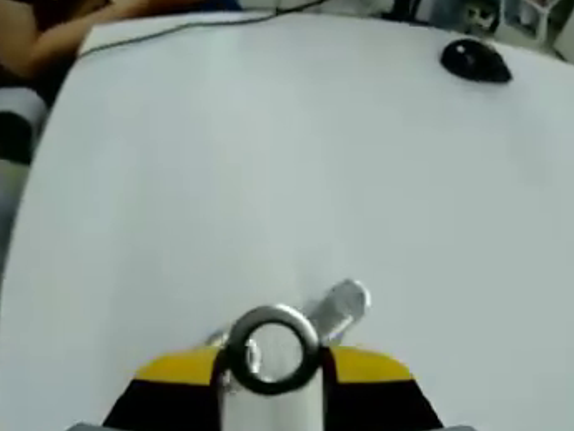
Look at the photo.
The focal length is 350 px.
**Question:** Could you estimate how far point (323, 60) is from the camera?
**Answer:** 0.340 m.

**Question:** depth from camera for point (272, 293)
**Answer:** 0.213 m.

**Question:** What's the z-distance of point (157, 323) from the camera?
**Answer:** 0.194 m.

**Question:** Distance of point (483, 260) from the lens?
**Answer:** 0.242 m.

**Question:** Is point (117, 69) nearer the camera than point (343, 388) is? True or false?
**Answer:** False.

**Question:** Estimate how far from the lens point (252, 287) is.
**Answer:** 0.214 m.

